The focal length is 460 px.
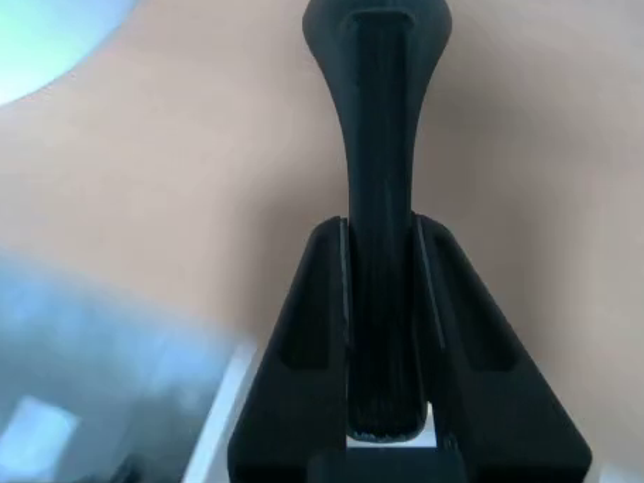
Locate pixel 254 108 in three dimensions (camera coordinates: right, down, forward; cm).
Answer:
(-3.1, -6.3, 22.1)

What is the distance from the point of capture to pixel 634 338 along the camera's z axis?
17.4cm

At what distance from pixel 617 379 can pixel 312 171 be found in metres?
0.150

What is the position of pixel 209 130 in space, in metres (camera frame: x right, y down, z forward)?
(-0.052, -0.052, 0.219)

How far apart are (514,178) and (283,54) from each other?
12.6cm

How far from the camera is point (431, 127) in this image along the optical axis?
0.208 metres

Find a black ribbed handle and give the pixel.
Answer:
[380, 116]

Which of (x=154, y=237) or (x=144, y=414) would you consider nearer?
(x=154, y=237)

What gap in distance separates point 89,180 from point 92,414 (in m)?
0.888

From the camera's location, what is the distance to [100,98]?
22.8 cm

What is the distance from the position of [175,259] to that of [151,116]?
0.073 meters

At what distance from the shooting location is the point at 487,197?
197 mm

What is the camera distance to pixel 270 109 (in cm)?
22.0

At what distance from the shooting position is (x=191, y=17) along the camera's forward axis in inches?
9.34

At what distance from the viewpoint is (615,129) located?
0.201m

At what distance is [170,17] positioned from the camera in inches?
9.31
